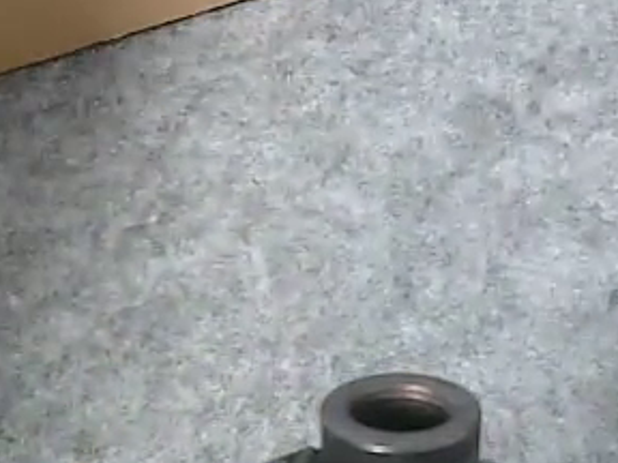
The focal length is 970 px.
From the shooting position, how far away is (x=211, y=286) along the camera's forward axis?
25.9 cm

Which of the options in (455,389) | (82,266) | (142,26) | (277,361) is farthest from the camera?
(142,26)

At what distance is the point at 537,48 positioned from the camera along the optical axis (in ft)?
0.88

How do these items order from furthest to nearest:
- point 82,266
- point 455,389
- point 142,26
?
1. point 142,26
2. point 82,266
3. point 455,389

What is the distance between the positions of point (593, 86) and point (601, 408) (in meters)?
0.09

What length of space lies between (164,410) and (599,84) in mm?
142

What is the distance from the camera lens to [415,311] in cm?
24.0

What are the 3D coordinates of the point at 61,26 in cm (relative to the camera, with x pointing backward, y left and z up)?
(-29.9, 7.1, 5.9)

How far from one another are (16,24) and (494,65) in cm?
13.7

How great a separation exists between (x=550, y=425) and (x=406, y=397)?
0.330ft

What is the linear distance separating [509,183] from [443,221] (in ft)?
0.07

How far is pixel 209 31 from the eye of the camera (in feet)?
0.99

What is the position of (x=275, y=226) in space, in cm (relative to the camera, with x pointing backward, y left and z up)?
(-26.3, 0.9, 0.1)

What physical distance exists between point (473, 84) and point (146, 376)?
0.384ft

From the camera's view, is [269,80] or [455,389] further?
[269,80]

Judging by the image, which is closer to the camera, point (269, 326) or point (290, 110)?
point (269, 326)

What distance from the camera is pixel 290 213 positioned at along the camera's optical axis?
0.864 feet

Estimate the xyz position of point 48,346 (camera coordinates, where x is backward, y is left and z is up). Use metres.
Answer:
(-0.262, 0.067, -0.030)

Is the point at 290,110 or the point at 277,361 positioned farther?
the point at 290,110

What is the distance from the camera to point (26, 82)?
309mm

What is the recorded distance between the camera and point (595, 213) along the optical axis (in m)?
0.24

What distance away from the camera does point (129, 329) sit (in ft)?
0.85

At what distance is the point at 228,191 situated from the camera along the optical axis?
272 mm
